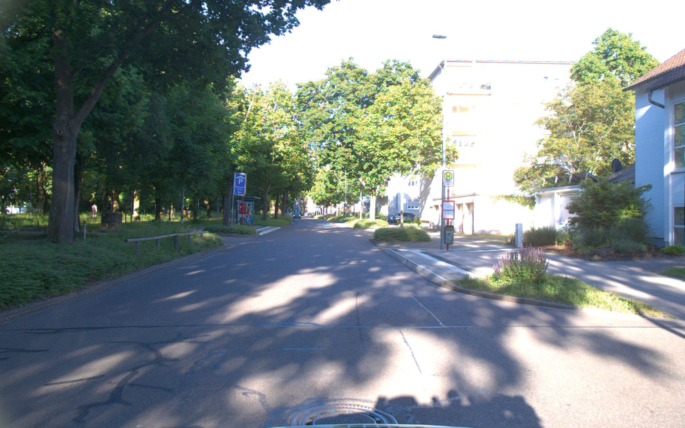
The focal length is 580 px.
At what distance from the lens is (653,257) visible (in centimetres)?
1695

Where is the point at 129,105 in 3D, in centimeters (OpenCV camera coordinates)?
(-740, -339, 1950)

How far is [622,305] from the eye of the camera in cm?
939

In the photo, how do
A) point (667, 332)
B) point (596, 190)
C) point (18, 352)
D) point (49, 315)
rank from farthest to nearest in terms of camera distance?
point (596, 190) > point (49, 315) > point (667, 332) > point (18, 352)

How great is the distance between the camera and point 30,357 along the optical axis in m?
6.08

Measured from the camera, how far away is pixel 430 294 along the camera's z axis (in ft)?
35.5

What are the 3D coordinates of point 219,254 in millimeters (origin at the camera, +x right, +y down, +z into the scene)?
(-4726, 1532, 21185)

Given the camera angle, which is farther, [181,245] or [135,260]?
[181,245]

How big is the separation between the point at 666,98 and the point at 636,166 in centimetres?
478

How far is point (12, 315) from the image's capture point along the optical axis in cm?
859

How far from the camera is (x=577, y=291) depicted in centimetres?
1003

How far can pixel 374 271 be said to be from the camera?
14.9m

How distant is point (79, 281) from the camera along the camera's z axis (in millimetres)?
11332

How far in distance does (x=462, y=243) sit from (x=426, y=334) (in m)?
19.3

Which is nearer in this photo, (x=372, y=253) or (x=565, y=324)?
(x=565, y=324)

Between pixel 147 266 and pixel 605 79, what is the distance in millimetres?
39379

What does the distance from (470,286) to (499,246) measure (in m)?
12.4

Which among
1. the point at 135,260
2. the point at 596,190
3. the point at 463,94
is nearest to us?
the point at 135,260

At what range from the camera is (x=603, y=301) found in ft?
31.5

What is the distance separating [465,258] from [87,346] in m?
12.6

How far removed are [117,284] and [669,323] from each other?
411 inches

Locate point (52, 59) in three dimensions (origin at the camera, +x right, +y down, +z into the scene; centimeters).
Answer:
(-667, -326, 1302)

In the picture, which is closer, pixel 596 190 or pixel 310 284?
pixel 310 284
